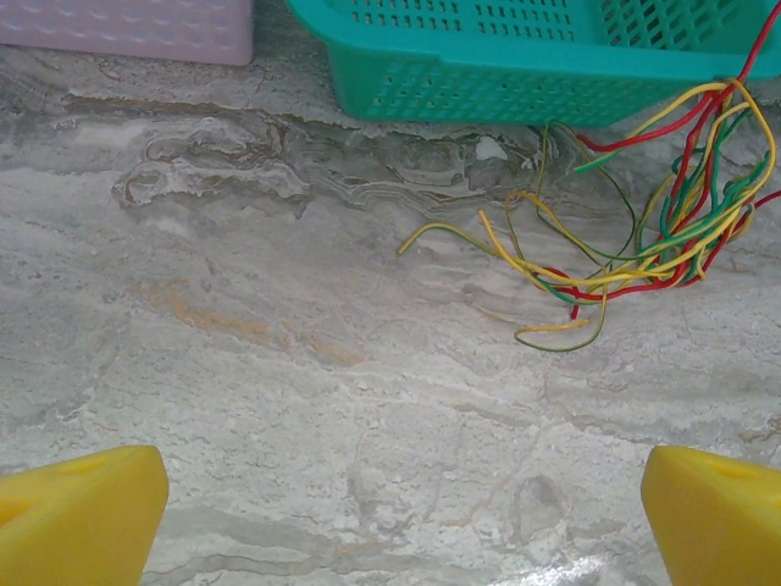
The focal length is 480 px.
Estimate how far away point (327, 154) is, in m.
0.290
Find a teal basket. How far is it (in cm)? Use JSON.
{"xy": [500, 61], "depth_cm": 20.2}
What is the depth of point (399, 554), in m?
0.242
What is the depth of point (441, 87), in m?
0.251
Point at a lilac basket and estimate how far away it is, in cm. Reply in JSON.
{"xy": [204, 31], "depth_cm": 25.6}
